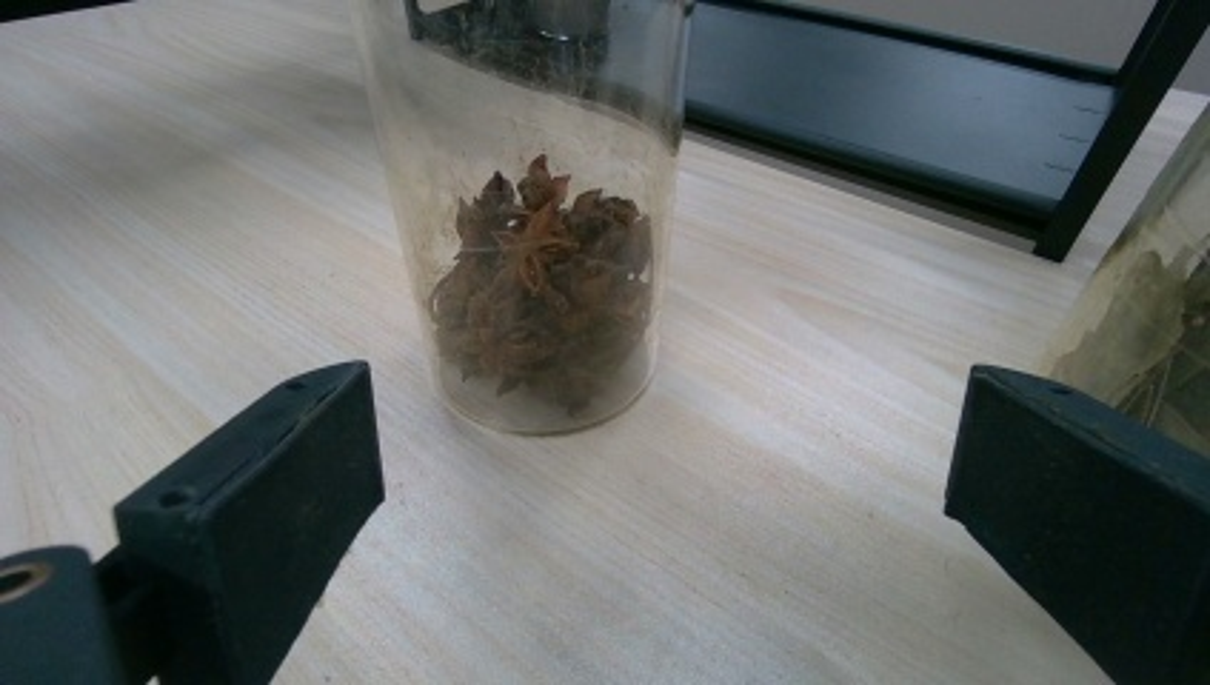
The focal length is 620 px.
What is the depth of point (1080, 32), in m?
0.414
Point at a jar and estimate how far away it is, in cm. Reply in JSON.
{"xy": [526, 89], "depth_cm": 10.6}
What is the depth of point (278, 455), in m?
0.066
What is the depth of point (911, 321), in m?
0.197
